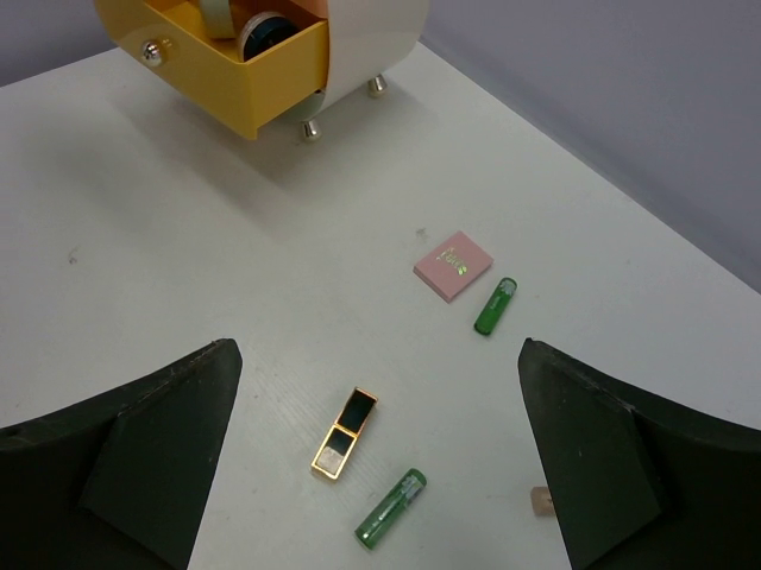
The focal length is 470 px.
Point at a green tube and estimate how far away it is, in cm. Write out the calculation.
Location: (406, 492)
Opposite edges: (362, 542), (420, 473)
Size in the image = sqrt((420 - 362)^2 + (542 - 473)^2) = 90 px
Real size ≈ 6.7 cm
Distance = focal length * real size / size in the image = 470 * 6.7 / 90 = 35.0 cm
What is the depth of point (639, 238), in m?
0.554
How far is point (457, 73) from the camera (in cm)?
67.8
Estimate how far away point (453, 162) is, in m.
0.583
